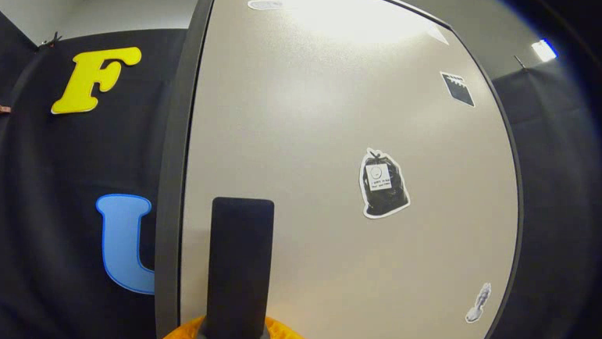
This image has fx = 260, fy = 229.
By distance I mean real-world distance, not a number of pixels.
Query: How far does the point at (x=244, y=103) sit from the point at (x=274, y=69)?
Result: 4.5 cm.
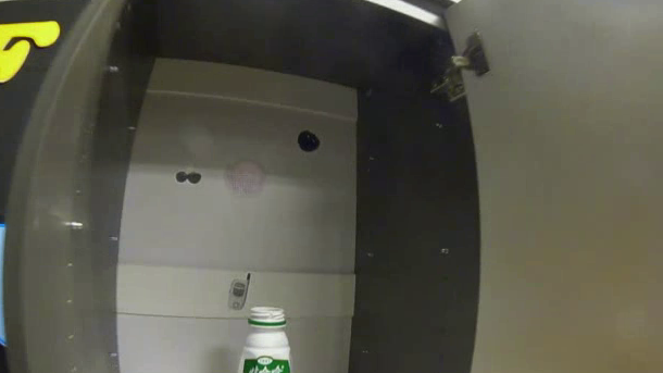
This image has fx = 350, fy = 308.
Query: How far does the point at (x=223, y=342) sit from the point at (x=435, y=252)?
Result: 31.7 cm.
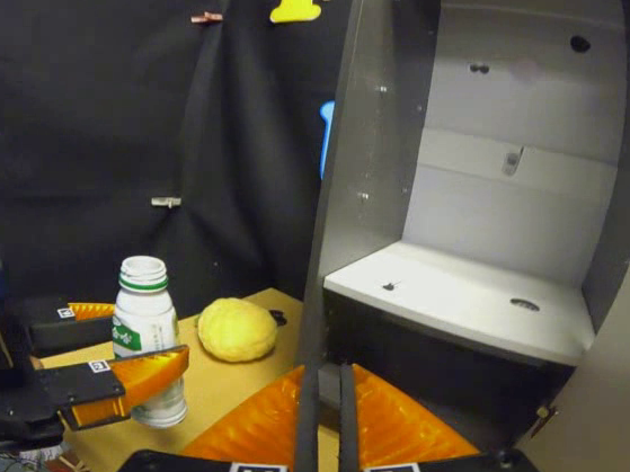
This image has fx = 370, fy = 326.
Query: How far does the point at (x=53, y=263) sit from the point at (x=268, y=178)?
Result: 75.4 cm.
